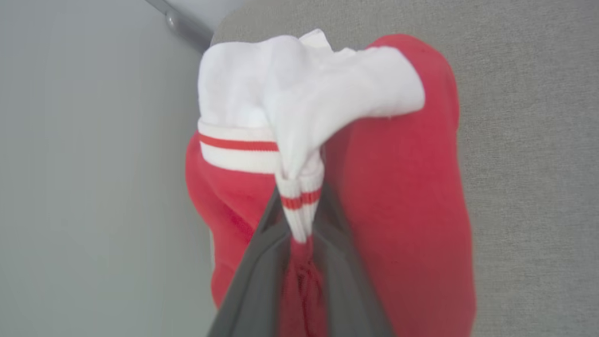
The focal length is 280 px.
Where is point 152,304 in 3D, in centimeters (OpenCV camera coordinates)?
(-23.2, 21.4, 45.0)

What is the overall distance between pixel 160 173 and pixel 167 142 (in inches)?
2.33

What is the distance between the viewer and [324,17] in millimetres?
321

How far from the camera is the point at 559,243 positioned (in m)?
0.22

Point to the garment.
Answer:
(408, 199)

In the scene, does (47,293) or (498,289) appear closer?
(498,289)

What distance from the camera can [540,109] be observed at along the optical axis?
0.23m

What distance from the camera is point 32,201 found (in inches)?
12.44

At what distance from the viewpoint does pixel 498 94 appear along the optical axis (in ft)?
0.80

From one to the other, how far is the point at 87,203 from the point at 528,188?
49.8 centimetres

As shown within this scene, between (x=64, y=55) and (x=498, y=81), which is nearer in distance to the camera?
(x=498, y=81)

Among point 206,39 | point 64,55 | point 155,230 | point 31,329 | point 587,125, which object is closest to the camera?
point 587,125

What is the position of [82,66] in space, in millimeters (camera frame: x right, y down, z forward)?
(-293, -137, 383)

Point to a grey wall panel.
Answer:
(66, 199)

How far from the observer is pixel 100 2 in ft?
1.36

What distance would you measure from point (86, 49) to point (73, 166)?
16.4 centimetres

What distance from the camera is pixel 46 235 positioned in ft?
1.06

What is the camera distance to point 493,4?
0.26 meters

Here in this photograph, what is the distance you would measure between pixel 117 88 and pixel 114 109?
34 mm
